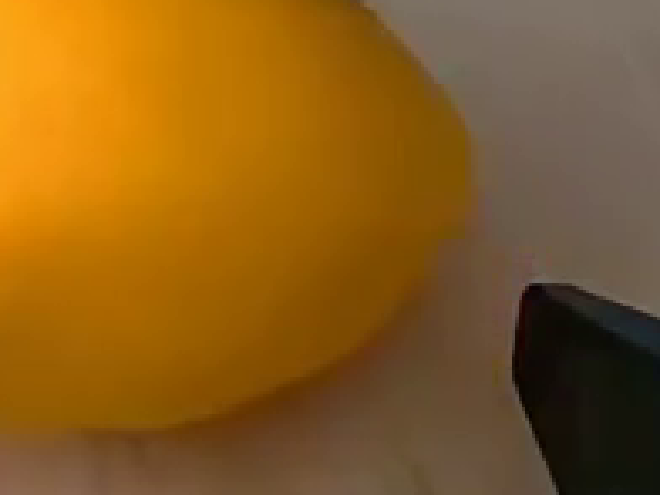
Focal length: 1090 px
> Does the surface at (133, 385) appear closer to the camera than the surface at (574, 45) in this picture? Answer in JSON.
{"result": true}
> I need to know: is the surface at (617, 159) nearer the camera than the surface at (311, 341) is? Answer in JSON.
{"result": false}
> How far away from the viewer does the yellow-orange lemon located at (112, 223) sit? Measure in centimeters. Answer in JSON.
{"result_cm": 9.0}
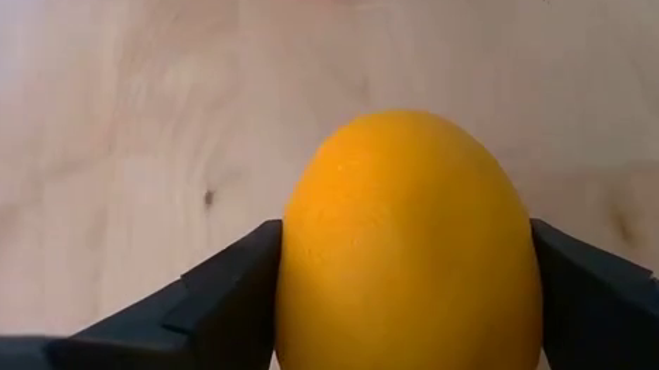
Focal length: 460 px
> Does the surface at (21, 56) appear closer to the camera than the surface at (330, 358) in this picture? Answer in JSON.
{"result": false}
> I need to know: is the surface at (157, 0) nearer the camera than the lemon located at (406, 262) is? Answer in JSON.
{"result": false}
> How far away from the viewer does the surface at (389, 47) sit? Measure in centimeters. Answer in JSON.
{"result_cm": 16.1}
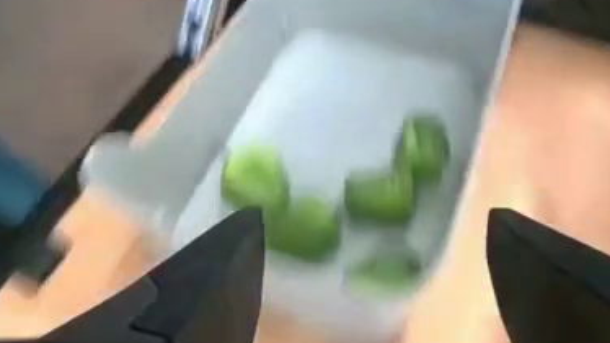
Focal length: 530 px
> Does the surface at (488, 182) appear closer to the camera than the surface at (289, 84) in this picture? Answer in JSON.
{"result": true}
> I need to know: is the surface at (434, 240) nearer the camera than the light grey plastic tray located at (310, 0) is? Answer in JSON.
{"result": true}
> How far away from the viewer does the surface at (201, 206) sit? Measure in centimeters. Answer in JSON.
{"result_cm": 26.9}
